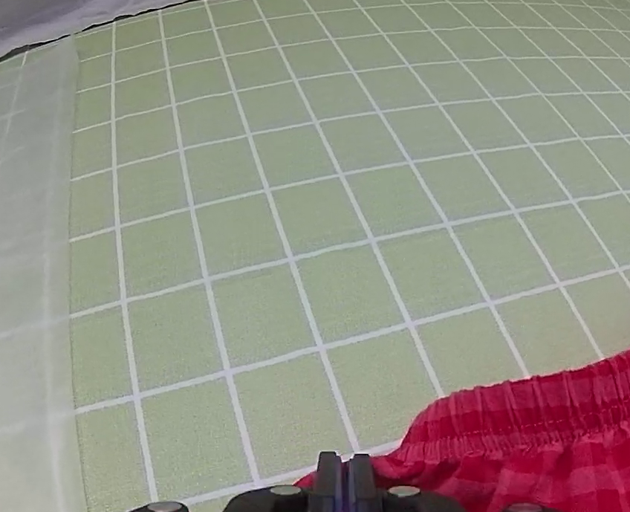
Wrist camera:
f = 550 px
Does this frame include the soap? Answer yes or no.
No.
I'd like the distance from the camera to the spot at pixel 310,13. (in inches)
15.9 inches.
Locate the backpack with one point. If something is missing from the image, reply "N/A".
N/A
